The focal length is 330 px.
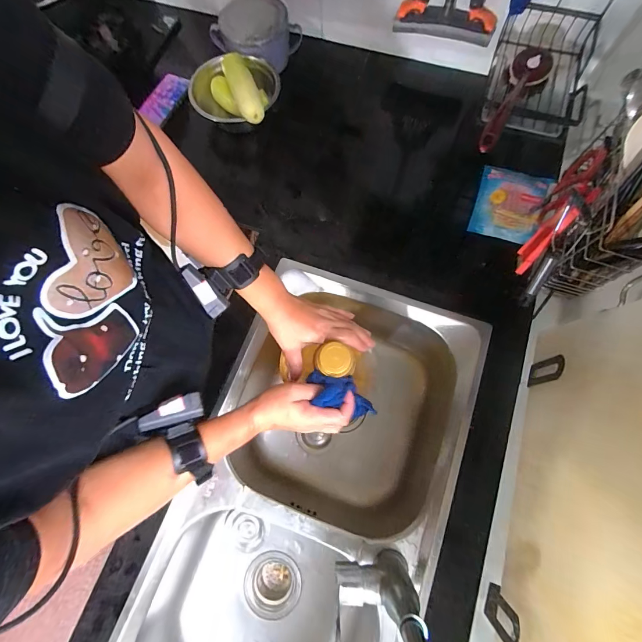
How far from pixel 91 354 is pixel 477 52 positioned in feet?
3.014

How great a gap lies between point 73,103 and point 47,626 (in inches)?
65.62

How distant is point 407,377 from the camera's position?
0.723 m

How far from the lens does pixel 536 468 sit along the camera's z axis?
0.360 metres

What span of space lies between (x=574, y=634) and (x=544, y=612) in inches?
1.44

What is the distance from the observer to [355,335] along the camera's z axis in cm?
46.7

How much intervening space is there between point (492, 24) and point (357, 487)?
928 mm

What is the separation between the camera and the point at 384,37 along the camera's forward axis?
755 mm

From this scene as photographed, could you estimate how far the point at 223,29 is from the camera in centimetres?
72.4

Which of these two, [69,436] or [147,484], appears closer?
[69,436]

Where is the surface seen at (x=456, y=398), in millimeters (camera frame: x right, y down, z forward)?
(240, 136, 588)

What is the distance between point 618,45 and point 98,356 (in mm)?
1007

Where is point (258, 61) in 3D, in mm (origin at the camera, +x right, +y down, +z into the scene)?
(-131, -544, 697)

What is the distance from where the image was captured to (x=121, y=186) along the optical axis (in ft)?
0.983

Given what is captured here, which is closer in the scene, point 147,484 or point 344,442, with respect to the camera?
point 147,484

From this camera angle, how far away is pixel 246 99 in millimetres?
604

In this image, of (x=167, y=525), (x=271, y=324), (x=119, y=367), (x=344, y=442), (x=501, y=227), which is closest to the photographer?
(x=119, y=367)

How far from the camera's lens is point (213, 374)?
1.873ft

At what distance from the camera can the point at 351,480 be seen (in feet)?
2.169

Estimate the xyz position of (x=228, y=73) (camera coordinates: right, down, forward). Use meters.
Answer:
(-0.181, -0.484, 0.649)

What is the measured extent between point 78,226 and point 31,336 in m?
0.082

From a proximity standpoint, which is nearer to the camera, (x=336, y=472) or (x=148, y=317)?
(x=148, y=317)

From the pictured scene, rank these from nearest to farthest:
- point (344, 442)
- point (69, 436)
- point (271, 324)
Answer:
point (69, 436) → point (271, 324) → point (344, 442)
